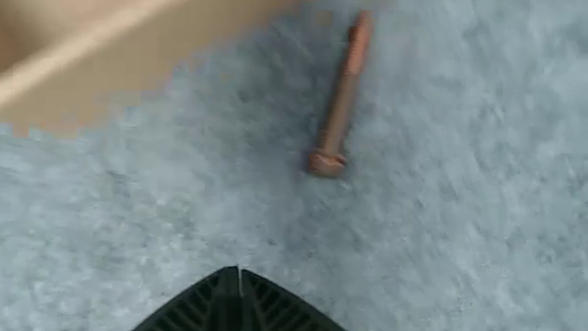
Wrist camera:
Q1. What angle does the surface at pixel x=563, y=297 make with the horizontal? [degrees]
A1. 0

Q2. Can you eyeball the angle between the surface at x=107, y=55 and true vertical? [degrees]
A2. 0

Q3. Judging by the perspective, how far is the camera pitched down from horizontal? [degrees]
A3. 85

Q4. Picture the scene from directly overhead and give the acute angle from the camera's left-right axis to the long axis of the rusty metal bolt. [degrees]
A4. 77

